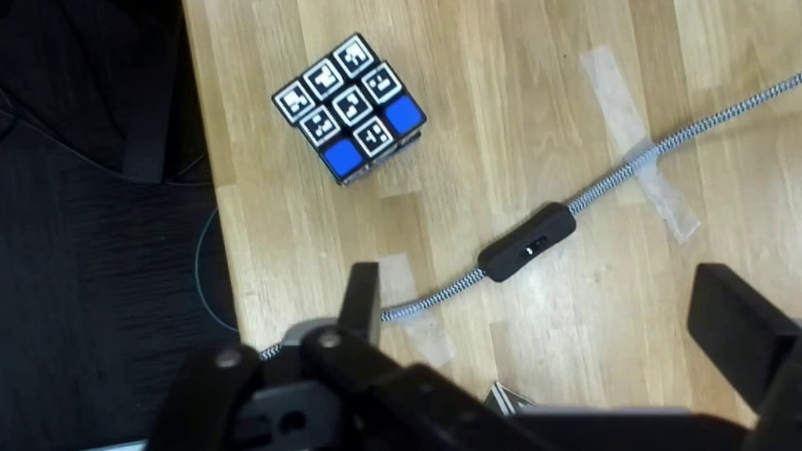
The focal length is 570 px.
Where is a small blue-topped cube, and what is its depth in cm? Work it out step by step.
Position in the image: (349, 104)
Opposite edges: (315, 62), (386, 158)
Size in pixels = sqrt((386 - 315)**2 + (158 - 62)**2) = 119 px
Actual size ~ 5.8 cm
Depth = focal length * actual size / size in pixels = 570 * 5.8 / 119 = 27.8 cm
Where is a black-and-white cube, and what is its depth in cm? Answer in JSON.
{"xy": [318, 124], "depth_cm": 28.0}
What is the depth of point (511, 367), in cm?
34.3
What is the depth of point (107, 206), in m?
1.060
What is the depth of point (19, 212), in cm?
105.6
